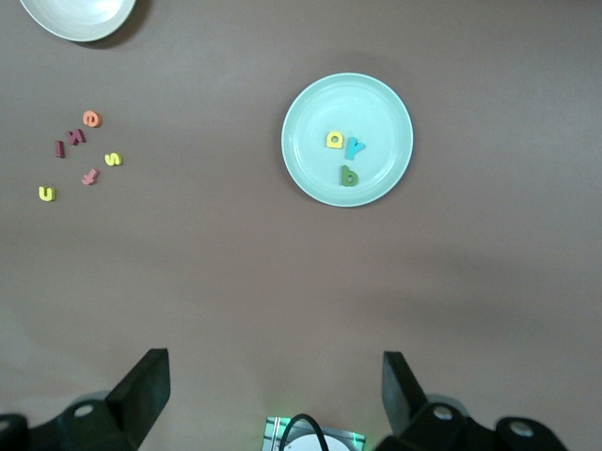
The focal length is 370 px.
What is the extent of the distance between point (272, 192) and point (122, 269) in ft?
1.04

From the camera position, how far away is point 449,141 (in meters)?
0.56

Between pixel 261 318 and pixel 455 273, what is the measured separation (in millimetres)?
349

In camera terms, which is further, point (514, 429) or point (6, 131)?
point (6, 131)

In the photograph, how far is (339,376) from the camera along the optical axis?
677 millimetres

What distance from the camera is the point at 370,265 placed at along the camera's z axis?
0.62 meters

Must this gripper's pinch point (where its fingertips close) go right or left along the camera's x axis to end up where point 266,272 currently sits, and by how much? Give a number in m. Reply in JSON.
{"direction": "left", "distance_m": 0.054}

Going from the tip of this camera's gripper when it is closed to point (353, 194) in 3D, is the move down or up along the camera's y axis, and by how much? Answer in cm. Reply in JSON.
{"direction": "up", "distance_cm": 11.3}

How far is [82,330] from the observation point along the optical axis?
70.2cm

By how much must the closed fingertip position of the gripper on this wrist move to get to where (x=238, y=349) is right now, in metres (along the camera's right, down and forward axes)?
(-0.111, 0.171, 0.518)

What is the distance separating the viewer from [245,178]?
0.60 meters

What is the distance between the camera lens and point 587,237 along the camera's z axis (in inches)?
22.78

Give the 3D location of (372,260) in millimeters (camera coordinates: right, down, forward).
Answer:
(118, 57, 618)

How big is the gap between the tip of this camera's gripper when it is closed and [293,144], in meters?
0.45

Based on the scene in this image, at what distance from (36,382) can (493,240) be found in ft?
3.02

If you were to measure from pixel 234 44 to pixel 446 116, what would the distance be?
34.4 centimetres

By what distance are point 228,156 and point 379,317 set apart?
0.38 m

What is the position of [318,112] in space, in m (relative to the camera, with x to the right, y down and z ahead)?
(0.023, -0.178, 0.562)

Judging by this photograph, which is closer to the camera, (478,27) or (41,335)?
(478,27)

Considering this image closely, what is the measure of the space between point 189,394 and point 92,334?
0.22m

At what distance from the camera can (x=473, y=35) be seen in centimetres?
52.7

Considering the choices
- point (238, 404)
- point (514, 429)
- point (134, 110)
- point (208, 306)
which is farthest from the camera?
point (238, 404)

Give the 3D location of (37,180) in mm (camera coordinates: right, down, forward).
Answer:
(-471, -82, 637)

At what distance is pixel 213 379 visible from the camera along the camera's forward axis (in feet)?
2.31

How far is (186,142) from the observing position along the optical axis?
0.60 m

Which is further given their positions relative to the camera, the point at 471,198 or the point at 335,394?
the point at 335,394

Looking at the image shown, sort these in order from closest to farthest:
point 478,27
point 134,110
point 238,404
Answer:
point 478,27, point 134,110, point 238,404
